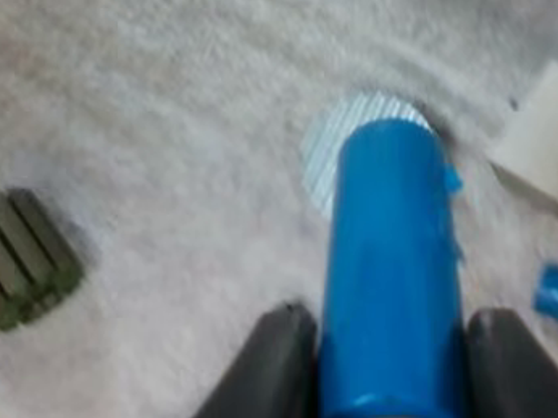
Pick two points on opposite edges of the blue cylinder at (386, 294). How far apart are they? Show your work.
Physical size ≈ 1.5 cm
Opposite edges: (326, 292), (459, 297)
Apparent size = √((459 − 326)² + (297 − 292)²) = 133 px
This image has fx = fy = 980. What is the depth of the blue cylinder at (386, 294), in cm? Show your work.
Depth = focal length × physical size ÷ apparent size = 980 × 1.5 ÷ 133 = 11.1 cm
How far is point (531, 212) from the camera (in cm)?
34.6
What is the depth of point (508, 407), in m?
0.087
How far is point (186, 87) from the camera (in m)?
0.397
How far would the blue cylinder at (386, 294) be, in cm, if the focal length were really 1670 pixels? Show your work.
Depth = focal length × physical size ÷ apparent size = 1670 × 1.5 ÷ 133 = 18.8 cm
